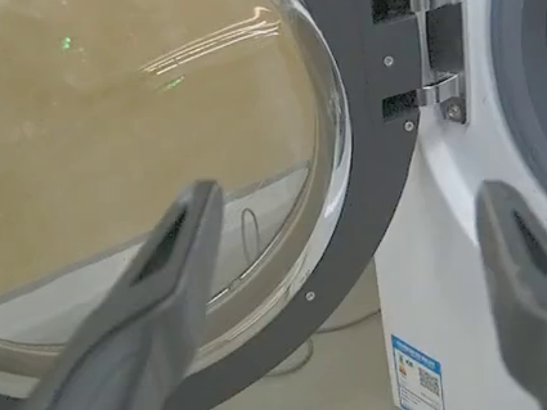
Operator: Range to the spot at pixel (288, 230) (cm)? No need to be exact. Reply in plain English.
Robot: Seen from the camera, the spot at pixel (288, 230) lies at a depth of 42 centimetres.
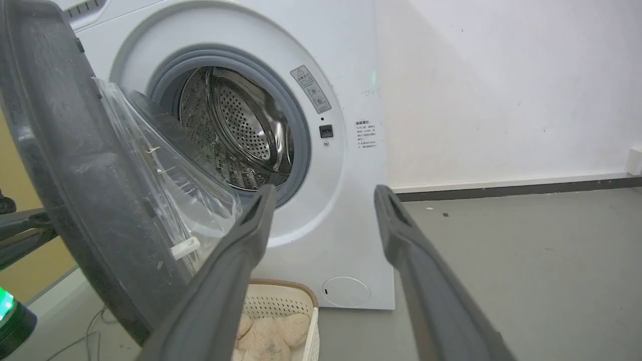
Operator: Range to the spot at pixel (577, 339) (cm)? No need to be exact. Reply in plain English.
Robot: Seen from the camera, the spot at pixel (577, 339) lies at a depth of 48 centimetres.
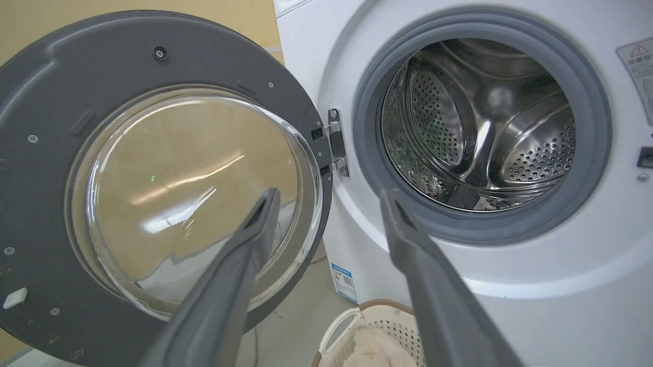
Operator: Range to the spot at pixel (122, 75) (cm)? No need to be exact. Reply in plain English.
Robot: Seen from the camera, the spot at pixel (122, 75) lies at a depth of 30 centimetres.
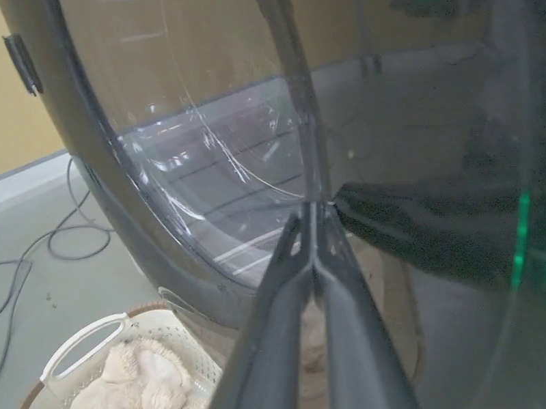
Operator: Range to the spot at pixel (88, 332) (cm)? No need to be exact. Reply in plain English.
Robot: Seen from the camera, the spot at pixel (88, 332) lies at a depth of 47 centimetres.
